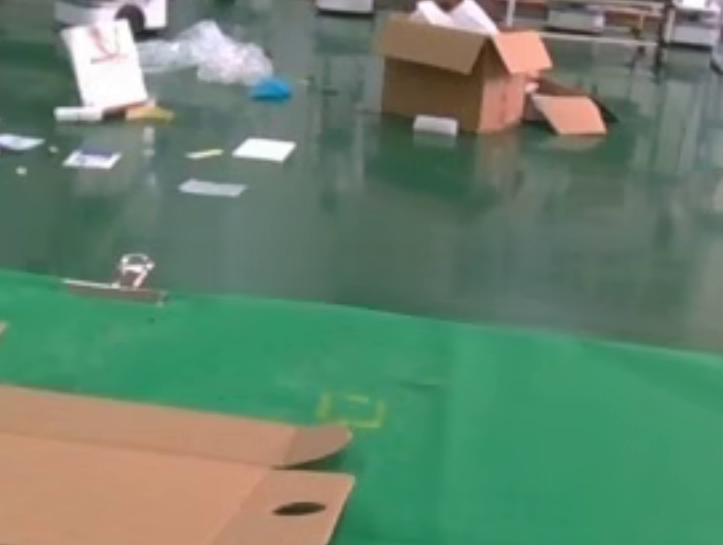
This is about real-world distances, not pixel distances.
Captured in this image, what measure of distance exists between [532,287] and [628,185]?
1.130 meters

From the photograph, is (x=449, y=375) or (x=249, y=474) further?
(x=449, y=375)

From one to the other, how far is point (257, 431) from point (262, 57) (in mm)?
4688

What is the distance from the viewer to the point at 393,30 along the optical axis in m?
4.367

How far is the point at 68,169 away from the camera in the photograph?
11.548 ft

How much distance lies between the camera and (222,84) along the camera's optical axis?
468.3 centimetres

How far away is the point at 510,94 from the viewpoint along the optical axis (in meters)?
4.395

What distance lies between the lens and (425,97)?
4.352m

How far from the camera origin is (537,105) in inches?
177.18

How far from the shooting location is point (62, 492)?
471 mm

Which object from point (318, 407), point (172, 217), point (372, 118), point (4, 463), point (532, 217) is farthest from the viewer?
point (372, 118)

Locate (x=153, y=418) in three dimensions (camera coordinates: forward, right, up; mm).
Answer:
(594, -117, -83)

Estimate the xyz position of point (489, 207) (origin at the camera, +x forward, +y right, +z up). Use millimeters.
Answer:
(3526, 433, 217)

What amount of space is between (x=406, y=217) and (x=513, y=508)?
2.858 metres

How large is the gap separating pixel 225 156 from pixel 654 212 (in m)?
1.524

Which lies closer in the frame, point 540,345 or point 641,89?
point 540,345

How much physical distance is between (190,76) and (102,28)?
786 mm

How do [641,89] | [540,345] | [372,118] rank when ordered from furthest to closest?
[641,89] → [372,118] → [540,345]

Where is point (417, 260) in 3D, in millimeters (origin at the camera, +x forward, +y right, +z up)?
(3057, 166, 32)

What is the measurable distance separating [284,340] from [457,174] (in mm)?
3142

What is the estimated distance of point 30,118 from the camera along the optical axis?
156.78 inches

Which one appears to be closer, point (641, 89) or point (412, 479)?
point (412, 479)

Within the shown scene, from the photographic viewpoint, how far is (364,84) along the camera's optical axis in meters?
5.009
